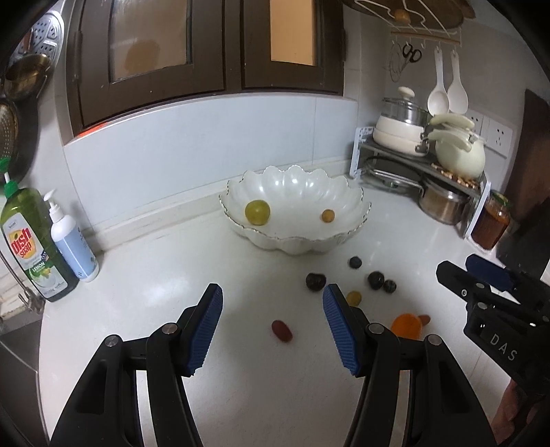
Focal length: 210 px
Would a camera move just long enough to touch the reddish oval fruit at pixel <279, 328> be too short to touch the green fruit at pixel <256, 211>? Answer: yes
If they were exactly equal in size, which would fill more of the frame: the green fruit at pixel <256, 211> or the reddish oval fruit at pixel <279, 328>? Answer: the reddish oval fruit
